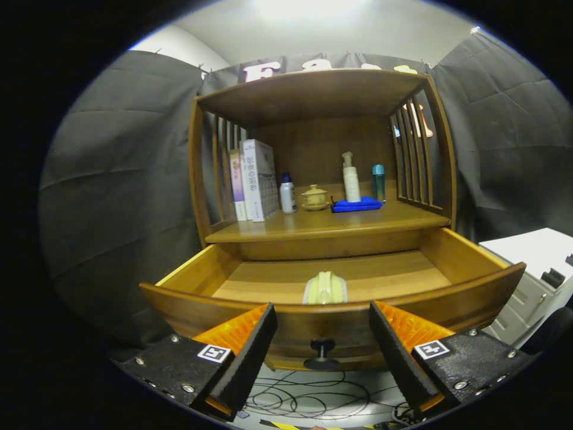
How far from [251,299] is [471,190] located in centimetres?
126.0

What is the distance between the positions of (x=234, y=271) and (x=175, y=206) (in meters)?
0.67

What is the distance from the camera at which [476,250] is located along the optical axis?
0.18 m

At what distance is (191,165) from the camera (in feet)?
1.24

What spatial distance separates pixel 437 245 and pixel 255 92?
575 mm

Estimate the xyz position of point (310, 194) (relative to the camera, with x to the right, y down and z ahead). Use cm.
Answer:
(7.0, -6.8, 56.9)

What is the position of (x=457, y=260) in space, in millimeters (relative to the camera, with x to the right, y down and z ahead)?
(294, 89, 235)

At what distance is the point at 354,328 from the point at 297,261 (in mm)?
347

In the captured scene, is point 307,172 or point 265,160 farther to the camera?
point 307,172

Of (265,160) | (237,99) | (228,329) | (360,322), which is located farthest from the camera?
(265,160)

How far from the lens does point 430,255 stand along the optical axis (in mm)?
346

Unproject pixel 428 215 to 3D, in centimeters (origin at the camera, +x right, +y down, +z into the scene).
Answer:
(30.6, -0.1, 34.6)

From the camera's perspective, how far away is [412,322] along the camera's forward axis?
0.272 feet

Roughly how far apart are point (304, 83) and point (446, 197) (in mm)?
427

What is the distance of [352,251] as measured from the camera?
44.3 cm

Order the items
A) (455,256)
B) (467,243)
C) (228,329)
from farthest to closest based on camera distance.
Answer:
(455,256), (467,243), (228,329)

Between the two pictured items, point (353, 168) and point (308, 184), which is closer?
point (353, 168)

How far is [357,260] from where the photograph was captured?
0.43 m

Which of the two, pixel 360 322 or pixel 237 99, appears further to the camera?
pixel 237 99

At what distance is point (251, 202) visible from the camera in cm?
51.5

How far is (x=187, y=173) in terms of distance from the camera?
0.97 metres

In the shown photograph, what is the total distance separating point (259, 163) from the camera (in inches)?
20.54

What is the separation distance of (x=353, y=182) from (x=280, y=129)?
1.158 feet
